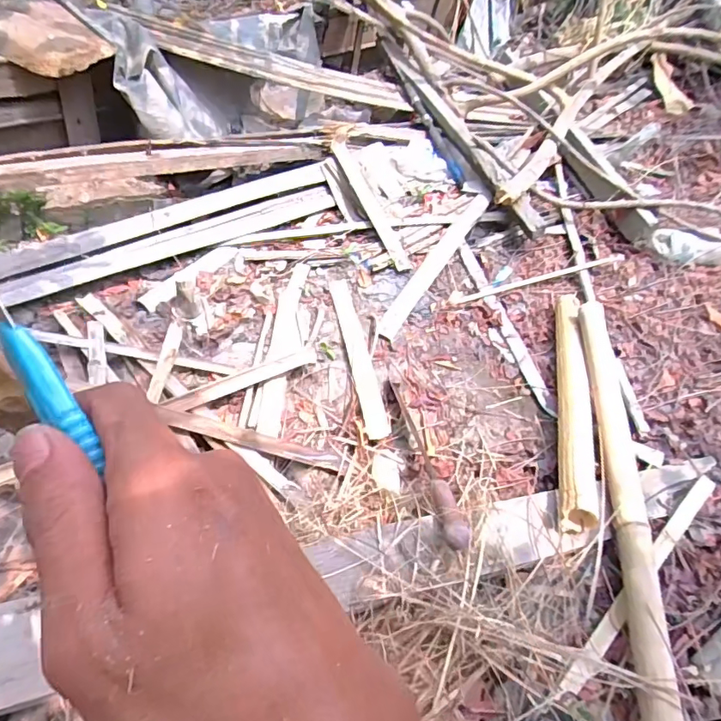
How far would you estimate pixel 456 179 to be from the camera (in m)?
1.533

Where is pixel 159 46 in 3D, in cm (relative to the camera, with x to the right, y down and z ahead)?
(-51.5, -80.3, 129.6)

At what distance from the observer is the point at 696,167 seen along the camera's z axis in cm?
191.8

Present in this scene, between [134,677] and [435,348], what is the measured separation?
3.313ft

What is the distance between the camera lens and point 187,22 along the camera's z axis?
146.0cm

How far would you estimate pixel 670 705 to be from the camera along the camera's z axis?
2.093 ft

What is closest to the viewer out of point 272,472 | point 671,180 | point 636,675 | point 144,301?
point 636,675

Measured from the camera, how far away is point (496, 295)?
4.066ft

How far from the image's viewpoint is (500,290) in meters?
1.253

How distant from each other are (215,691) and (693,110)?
2.771 m

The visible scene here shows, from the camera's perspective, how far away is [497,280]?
128.1cm

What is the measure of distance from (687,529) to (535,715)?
1.338 feet

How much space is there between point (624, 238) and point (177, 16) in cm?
143.9

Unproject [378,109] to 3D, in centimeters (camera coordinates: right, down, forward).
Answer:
(6.6, -89.8, 181.2)

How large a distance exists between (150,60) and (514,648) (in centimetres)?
147.0

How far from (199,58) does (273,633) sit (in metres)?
1.596

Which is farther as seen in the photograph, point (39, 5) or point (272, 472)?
point (39, 5)

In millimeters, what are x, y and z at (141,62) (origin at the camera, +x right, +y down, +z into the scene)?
(-547, -744, 1264)

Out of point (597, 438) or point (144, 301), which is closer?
point (597, 438)

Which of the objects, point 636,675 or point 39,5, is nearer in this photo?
point 636,675

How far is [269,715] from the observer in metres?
0.117

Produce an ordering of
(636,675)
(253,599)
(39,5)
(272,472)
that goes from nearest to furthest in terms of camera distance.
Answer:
(253,599)
(636,675)
(272,472)
(39,5)

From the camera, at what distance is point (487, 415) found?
99.3 cm
